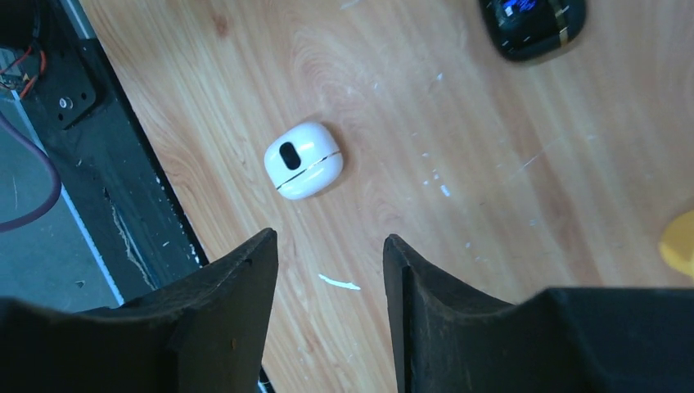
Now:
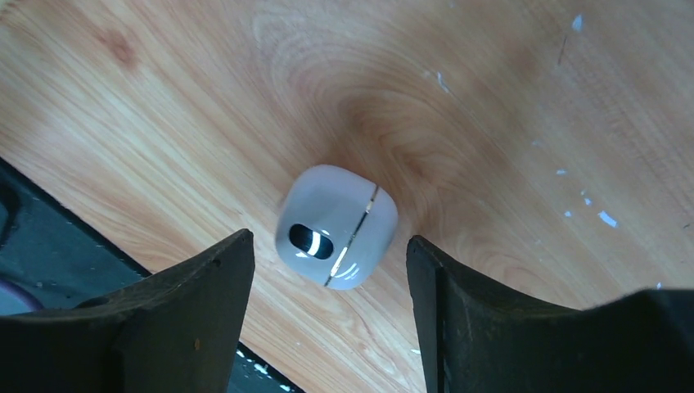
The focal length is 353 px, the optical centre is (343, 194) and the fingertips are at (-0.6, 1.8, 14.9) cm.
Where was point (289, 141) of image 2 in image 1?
[291, 101]
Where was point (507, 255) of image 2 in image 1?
[391, 205]
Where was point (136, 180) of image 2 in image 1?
[190, 103]
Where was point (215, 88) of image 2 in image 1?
[263, 60]
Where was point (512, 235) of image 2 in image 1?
[395, 191]
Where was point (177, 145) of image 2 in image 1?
[226, 87]
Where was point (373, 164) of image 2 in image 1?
[332, 128]
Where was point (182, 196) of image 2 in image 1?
[214, 120]
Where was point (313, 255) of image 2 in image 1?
[286, 163]
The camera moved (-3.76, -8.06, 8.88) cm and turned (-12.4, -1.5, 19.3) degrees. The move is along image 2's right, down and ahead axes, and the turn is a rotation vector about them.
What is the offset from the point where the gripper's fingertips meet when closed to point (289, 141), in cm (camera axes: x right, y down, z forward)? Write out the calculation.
Same point in image 1: (291, 101)
Lens distortion: small
Without the rotation = (291, 101) rotated by (12.4, 1.5, -19.3) degrees = (253, 39)
Shift in y = 39 - 141 = -102 px
Pixels from centre = 39 - 194 = -155 px
Depth = (focal length * move down - pixels from centre * move ahead) / shift = (353 * (-8.06) - (-155) * 8.88) / (-102) = (-2845.18 - (-1376.4)) / (-102) = -1468.78 / (-102) = 14.4 cm
Right of the camera = (x - centre x) * depth / focal length = (289 - 343) * 14.4 / 353 = -2.2 cm
Down from the camera = (y - centre y) * depth / focal length = (141 - 194) * 14.4 / 353 = -2.2 cm
From the fingertips = (right, down, depth) - fingertips = (-2.2, -2.2, 14.4) - (-0.6, 1.8, 14.9) = (-1.6, -4.0, -0.5) cm
Between the fingers? no
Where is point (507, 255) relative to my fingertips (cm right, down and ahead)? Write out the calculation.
Same point in image 1: (391, 205)
Lens distortion: small
Without the rotation = (391, 205) rotated by (12.4, 1.5, -19.3) degrees = (389, 111)
Shift in y = 111 - 255 = -144 px
Pixels from centre = 111 - 194 = -83 px
Depth = (focal length * move down - pixels from centre * move ahead) / shift = (353 * (-8.06) - (-83) * 8.88) / (-144) = (-2845.18 - (-737.04)) / (-144) = -2108.14 / (-144) = 14.6 cm
Right of the camera = (x - centre x) * depth / focal length = (507 - 343) * 14.6 / 353 = 6.8 cm
Down from the camera = (y - centre y) * depth / focal length = (255 - 194) * 14.6 / 353 = 2.5 cm
From the fingertips = (right, down, depth) - fingertips = (6.8, 2.5, 14.6) - (-0.6, 1.8, 14.9) = (7.4, 0.7, -0.3) cm
Between the fingers? no
